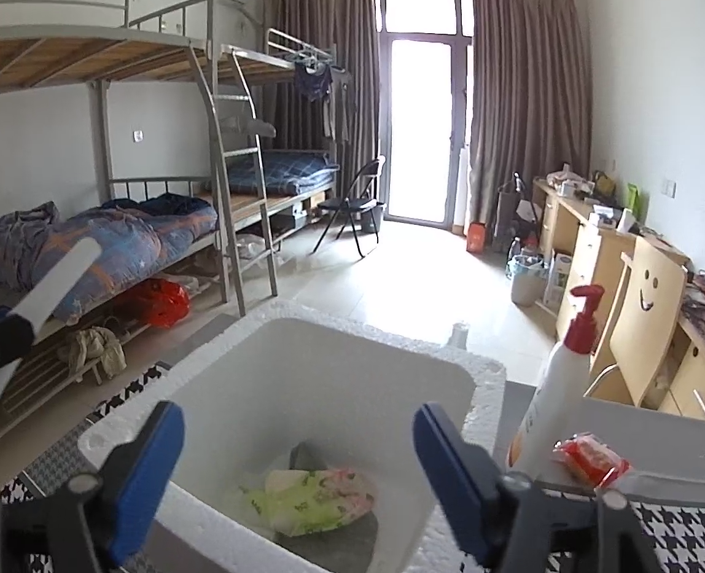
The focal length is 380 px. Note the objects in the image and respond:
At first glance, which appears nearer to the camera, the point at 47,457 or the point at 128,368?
the point at 47,457

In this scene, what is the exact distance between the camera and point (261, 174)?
195.8 centimetres

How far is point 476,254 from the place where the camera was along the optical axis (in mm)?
3173

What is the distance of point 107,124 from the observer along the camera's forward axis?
76.12 inches

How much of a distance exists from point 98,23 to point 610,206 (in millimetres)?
3735

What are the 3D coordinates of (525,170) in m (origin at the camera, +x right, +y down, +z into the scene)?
(1.640, -1.078, 3.128)

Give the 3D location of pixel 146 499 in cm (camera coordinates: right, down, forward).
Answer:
(-4.7, 5.0, 6.8)

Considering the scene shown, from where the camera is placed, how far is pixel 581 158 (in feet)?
9.50

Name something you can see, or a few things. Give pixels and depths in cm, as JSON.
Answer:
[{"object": "pump bottle", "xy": [553, 387], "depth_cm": 26.3}, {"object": "little red packet", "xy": [592, 458], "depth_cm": 29.7}]

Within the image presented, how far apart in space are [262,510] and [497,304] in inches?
92.57

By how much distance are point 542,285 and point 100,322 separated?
102.62 inches

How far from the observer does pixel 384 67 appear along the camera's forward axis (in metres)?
3.26

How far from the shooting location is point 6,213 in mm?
1387

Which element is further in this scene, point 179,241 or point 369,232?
point 369,232

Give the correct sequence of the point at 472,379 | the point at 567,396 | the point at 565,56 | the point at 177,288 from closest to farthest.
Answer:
the point at 472,379, the point at 567,396, the point at 177,288, the point at 565,56

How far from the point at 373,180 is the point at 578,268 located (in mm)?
1949

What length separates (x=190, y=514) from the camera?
0.11 meters

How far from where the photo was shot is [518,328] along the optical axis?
2077mm
